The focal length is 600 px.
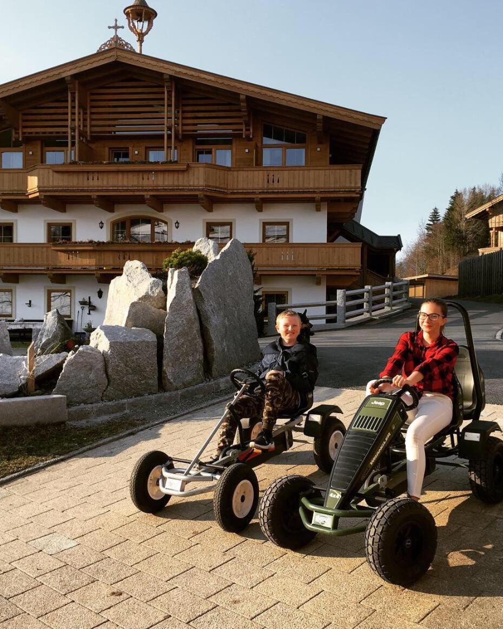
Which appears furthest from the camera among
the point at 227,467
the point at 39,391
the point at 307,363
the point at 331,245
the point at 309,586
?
the point at 331,245

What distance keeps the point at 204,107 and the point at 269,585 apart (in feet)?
76.7

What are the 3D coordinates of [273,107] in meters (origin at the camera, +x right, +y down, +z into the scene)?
(0.88, -8.28, 24.01)

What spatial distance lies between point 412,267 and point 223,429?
71057 mm

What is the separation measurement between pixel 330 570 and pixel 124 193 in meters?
21.0

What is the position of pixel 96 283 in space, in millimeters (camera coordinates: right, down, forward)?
(-6359, -1283, 24395)

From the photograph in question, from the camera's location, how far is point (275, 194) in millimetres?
23078

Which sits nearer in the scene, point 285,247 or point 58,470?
point 58,470

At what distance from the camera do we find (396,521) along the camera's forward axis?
130 inches

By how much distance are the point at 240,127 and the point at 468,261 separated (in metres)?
18.5

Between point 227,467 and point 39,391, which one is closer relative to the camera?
point 227,467

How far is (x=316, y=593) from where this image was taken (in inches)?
135

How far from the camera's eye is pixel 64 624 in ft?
10.5

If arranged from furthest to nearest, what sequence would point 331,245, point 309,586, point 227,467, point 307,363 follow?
point 331,245 → point 307,363 → point 227,467 → point 309,586

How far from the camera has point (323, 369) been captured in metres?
10.5

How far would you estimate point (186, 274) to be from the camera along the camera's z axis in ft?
30.5

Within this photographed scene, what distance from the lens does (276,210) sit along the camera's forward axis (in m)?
24.2

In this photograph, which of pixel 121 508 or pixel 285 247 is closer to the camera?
pixel 121 508

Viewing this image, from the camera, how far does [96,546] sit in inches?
166

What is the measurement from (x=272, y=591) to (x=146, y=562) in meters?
0.94

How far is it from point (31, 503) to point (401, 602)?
3.35 m

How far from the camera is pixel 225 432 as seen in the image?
16.3 ft

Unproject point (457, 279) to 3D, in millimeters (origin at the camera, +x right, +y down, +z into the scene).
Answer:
(14747, -2512, 42758)
